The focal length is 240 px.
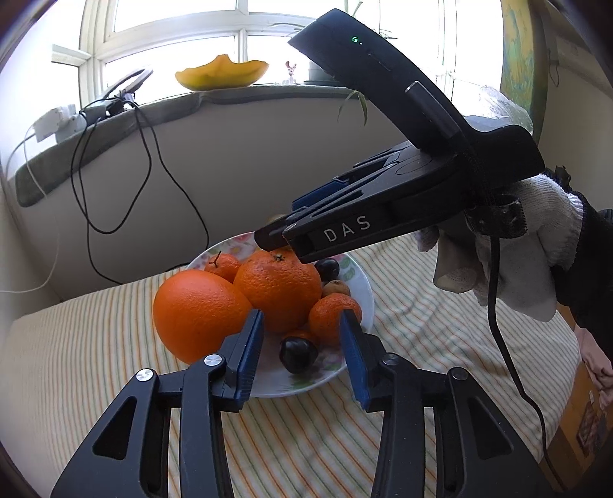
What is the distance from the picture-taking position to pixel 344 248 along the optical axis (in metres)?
0.098

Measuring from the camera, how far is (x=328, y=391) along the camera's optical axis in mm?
160

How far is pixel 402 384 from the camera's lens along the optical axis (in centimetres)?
6.3

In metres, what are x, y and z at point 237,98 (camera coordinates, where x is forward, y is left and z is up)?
(0.323, 0.109, 0.264)

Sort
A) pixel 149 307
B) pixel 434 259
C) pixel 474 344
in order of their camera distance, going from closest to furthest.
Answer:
pixel 474 344 → pixel 149 307 → pixel 434 259

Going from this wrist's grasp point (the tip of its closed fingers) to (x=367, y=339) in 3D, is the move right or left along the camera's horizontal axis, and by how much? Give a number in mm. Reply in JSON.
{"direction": "right", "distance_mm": 28}

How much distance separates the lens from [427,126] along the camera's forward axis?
2.83 inches

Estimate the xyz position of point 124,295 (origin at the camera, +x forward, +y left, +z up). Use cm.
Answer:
(21.7, 21.0, -4.7)

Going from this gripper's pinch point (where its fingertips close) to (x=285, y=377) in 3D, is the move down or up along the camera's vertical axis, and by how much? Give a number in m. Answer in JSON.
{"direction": "down", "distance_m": 0.050}

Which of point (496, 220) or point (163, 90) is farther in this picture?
point (163, 90)

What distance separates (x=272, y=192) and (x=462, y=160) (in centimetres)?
43.3

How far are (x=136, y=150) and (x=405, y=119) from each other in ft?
1.295

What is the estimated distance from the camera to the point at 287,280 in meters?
0.167

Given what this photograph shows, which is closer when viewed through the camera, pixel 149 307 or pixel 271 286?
pixel 271 286

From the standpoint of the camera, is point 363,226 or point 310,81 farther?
point 310,81

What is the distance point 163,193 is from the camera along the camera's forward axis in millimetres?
360

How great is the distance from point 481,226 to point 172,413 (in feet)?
0.756

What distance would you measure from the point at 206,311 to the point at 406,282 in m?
0.214

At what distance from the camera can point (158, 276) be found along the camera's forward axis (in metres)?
0.247

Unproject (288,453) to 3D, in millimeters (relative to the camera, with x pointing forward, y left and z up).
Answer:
(121, 9, -139)

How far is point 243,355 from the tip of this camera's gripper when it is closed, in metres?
0.051

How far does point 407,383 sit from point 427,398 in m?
0.010

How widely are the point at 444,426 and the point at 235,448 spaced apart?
0.474ft

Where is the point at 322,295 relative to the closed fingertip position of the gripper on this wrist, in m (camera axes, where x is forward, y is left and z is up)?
(0.061, -0.017, 0.001)

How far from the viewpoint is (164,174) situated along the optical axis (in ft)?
1.116

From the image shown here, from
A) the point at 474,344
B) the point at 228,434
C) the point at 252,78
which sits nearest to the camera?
the point at 228,434

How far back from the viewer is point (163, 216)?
1.258 ft
